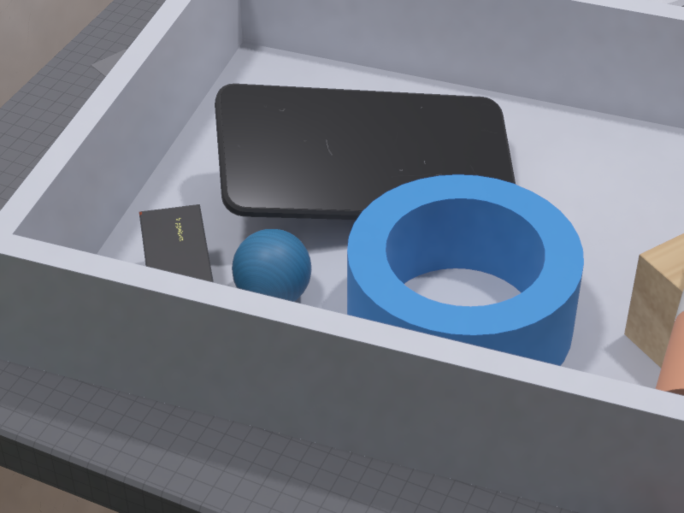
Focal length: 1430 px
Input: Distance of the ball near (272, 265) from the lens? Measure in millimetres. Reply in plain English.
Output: Estimated at 693 mm.
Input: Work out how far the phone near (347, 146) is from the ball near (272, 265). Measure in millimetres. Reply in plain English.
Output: Estimated: 96 mm.
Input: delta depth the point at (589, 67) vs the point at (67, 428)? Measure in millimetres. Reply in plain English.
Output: It's 154 mm farther away.
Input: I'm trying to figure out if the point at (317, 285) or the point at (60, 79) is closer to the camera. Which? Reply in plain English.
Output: It looks like the point at (317, 285) is nearer.
